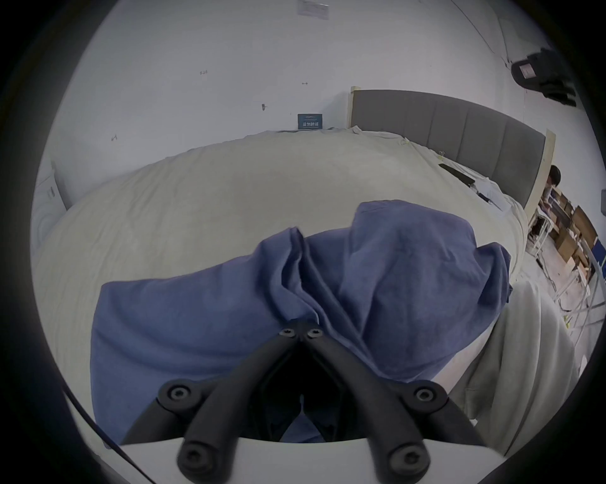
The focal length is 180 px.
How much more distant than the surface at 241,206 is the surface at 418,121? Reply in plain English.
Depth difference is 0.316 m.
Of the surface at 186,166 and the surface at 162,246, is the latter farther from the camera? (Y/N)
N.
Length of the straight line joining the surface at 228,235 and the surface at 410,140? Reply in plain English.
Somewhere around 0.883 m.
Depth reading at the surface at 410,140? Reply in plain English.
It's 0.656 m away.
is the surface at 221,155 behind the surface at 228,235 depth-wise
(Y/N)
Y.
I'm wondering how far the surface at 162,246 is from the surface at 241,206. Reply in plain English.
~0.129 m
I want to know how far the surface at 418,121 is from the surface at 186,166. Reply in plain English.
0.944 m or so.
